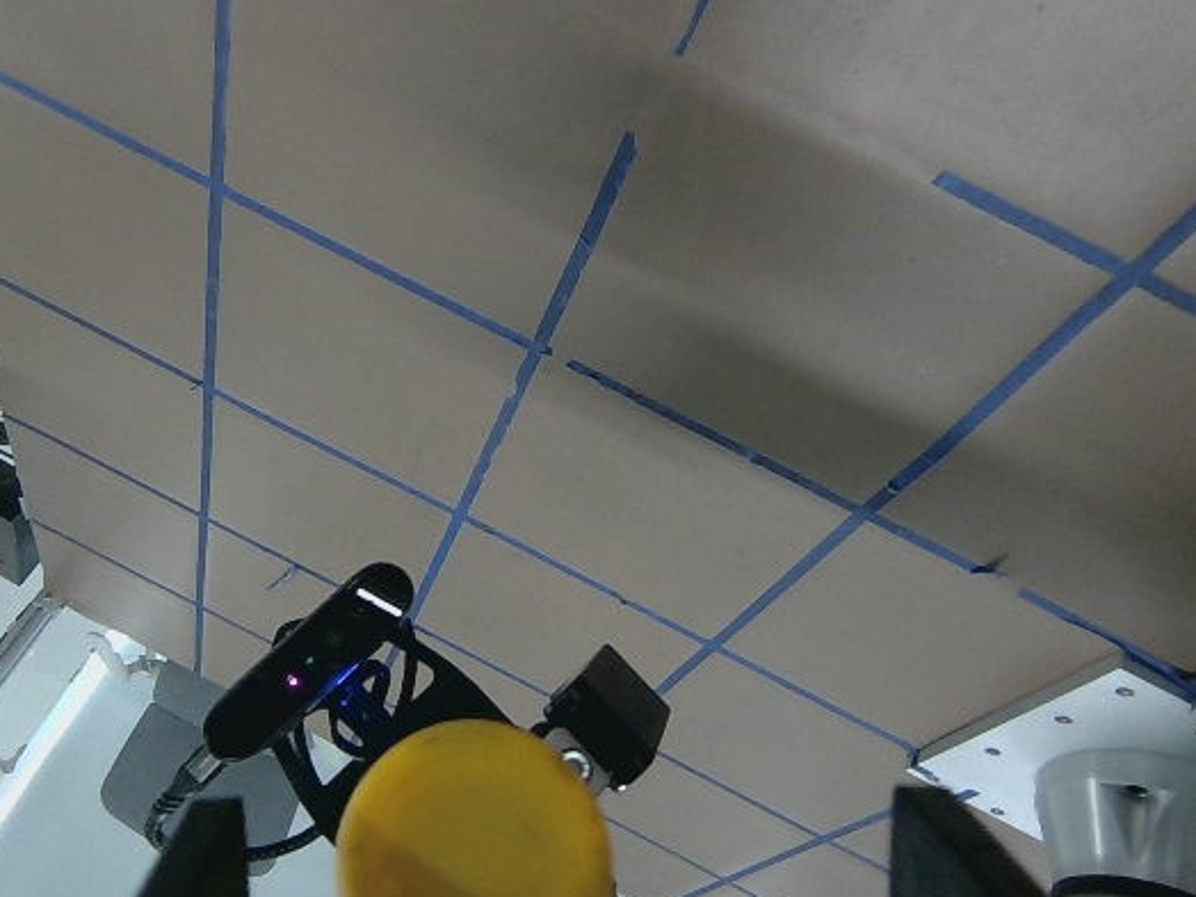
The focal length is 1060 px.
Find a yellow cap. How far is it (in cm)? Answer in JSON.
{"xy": [471, 838], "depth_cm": 14.8}
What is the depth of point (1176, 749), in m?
0.725
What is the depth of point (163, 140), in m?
0.689
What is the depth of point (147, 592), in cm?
133.0
